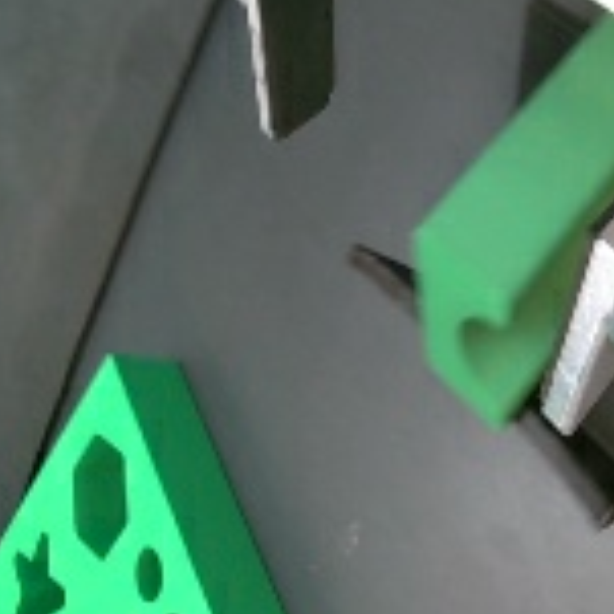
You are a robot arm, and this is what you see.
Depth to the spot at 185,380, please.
Maybe 0.410 metres.

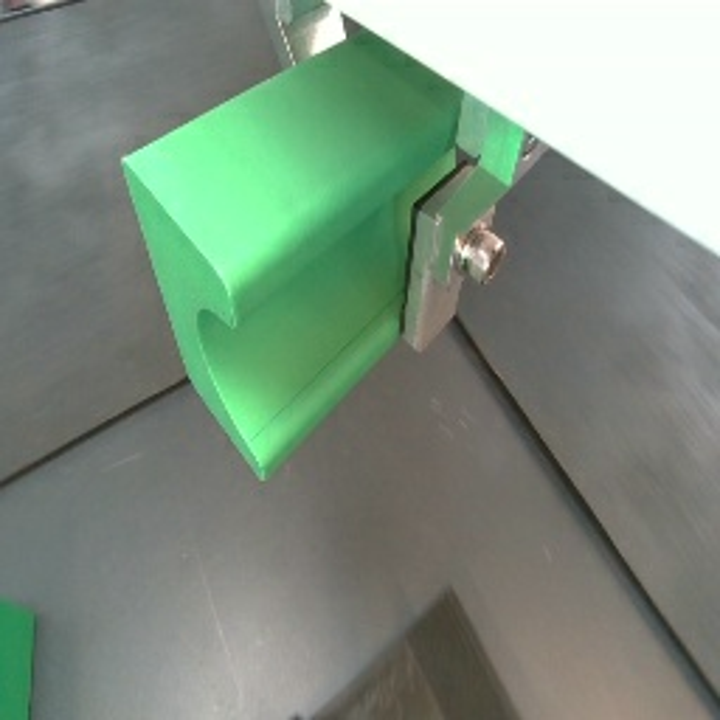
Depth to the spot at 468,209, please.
Maybe 0.119 metres.

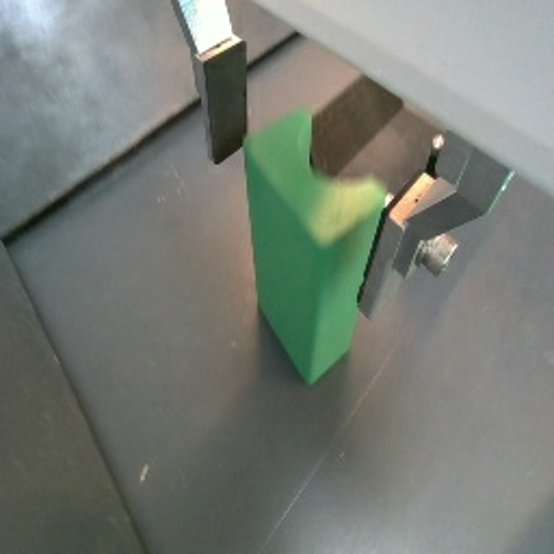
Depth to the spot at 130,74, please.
Maybe 0.300 metres.

